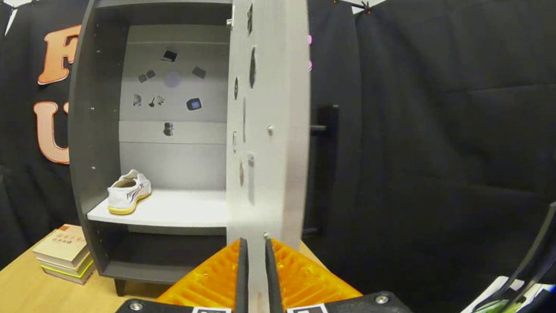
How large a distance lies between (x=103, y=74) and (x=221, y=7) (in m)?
0.356

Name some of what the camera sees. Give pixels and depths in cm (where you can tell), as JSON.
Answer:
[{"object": "white shoe", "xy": [128, 192], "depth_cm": 46.8}, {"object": "pale shelf", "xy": [180, 210], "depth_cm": 53.7}, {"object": "wooden table", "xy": [42, 303]}, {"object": "door", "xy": [268, 81]}, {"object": "shoe cabinet", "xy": [92, 104], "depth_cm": 44.8}]

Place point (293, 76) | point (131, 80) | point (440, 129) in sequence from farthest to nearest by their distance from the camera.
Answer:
point (440, 129) > point (131, 80) > point (293, 76)

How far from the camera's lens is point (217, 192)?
2.284 feet

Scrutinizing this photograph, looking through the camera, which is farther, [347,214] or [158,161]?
[347,214]

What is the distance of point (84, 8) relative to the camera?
26.47 inches

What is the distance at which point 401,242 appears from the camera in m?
0.926

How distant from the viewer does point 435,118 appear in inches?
31.67

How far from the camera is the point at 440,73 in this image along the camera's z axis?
74.8cm

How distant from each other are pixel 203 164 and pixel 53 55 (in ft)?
2.893

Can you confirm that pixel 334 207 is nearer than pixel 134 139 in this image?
No

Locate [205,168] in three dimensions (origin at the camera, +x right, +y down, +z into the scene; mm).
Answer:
(-219, 45, 737)

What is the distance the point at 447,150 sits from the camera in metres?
0.768

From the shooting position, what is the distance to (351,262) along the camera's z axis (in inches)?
45.44

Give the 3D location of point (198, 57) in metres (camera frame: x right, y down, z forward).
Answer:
(-0.242, -0.352, 0.691)

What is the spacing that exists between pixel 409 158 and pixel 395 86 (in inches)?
13.67

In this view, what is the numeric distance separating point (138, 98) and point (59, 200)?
2.132 feet

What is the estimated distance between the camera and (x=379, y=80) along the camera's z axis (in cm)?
102.0
